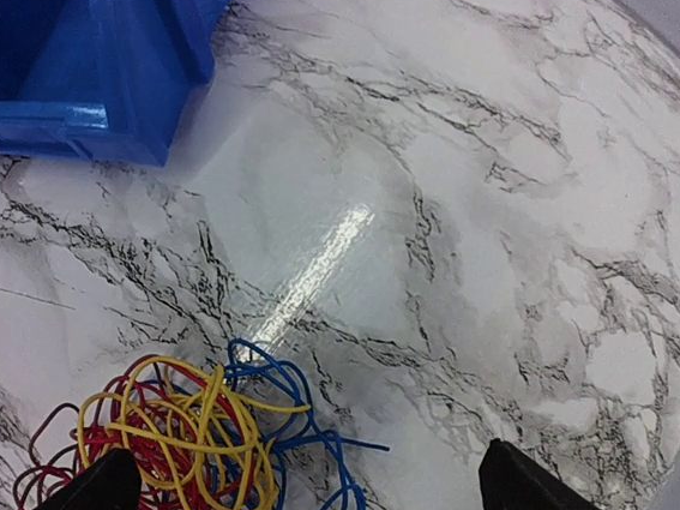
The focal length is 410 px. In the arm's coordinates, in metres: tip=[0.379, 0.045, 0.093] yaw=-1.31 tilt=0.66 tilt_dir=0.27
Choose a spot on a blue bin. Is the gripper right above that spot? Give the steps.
Blue bin: at (82, 71)
Where the gripper would land: (312, 422)
Error right in the picture ≈ -0.139 m
Error up in the picture ≈ 0.194 m
Picture right, in the arm's axes = (cos(yaw), sin(yaw)) = (cos(-1.31), sin(-1.31)) = (0.258, -0.966)
Picture up, in the arm's axes = (-sin(yaw), cos(yaw)) = (0.966, 0.258)
Move = error right × picture right + error up × picture up = -0.139 × (0.258, -0.966) + 0.194 × (0.966, 0.258) = (0.152, 0.184) m
Goal = tip + move = (0.379, 0.045) + (0.152, 0.184) = (0.531, 0.229) m
Length of the move = √(0.152² + 0.184²) = 0.239 m
Lined up (within 0.02 m)? 0.239 ≥ 0.02, so no
